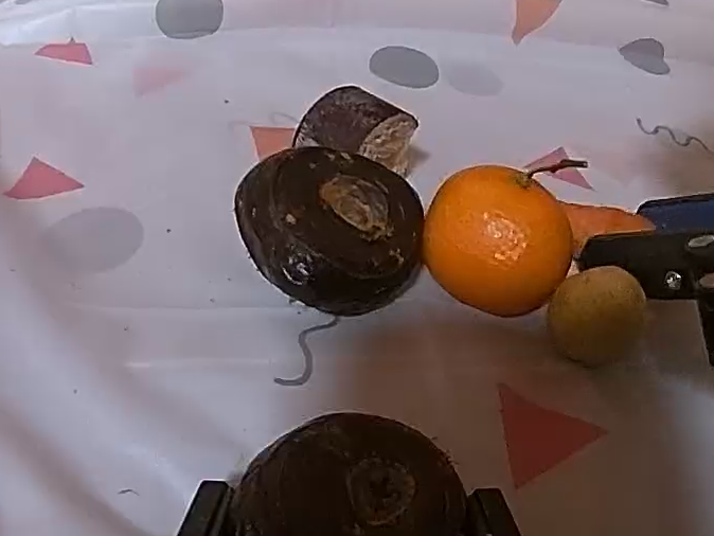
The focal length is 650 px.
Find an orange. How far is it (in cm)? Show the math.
Location: (497, 236)
Opposite edges: (427, 210), (569, 267)
Size in pixels = √((569 - 427)² + (267 - 210)²) = 153 px
Real size ≈ 3.9 cm
Depth = focal length × real size / size in pixels = 650 × 3.9 / 153 = 16.6 cm
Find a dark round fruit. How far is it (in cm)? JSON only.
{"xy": [350, 513], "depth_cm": 10.6}
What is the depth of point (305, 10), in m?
0.27
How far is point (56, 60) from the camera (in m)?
0.25
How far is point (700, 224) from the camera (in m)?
0.17
